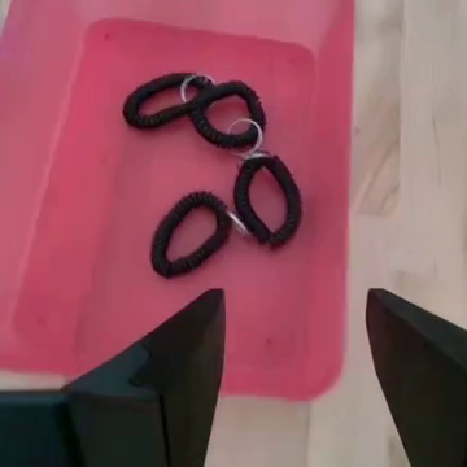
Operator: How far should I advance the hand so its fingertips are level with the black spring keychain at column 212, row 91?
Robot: 8 in more.
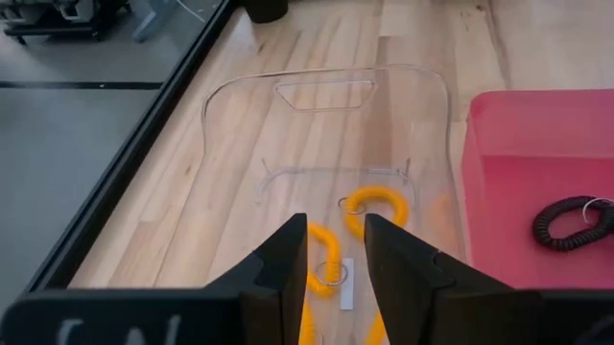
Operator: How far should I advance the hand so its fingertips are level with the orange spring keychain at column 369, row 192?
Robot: 6 in more.
